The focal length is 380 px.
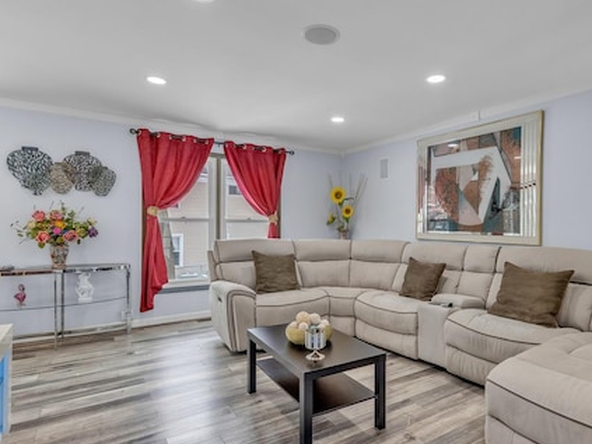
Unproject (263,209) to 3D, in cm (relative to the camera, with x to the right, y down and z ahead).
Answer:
(-40, -17, 530)

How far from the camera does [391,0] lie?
2014mm

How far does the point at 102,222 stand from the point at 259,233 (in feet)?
6.22

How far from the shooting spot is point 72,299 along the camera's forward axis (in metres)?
4.35

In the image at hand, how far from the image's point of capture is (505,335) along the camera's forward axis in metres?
2.39

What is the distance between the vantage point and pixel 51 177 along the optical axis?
4.27 meters

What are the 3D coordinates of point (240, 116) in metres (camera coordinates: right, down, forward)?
(-0.58, -1.16, 4.35)

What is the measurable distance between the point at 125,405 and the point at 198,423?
612mm

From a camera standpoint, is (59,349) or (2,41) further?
(59,349)

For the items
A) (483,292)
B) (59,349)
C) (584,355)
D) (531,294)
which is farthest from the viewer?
(59,349)

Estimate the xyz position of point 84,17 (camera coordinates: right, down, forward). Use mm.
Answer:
(-1204, -1188, 2431)

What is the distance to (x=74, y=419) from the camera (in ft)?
8.22

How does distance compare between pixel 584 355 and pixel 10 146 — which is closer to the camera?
pixel 584 355

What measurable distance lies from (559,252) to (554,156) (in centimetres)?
93

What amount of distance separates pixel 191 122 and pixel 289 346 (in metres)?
3.20

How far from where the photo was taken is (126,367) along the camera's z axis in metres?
3.36

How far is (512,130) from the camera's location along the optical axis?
3462mm

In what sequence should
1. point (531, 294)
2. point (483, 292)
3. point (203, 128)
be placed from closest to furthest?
point (531, 294), point (483, 292), point (203, 128)

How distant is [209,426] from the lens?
2.31m

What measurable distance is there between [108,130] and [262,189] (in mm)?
1862

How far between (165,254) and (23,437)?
271 centimetres

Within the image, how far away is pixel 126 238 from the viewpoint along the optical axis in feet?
15.0

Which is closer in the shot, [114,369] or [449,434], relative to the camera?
[449,434]
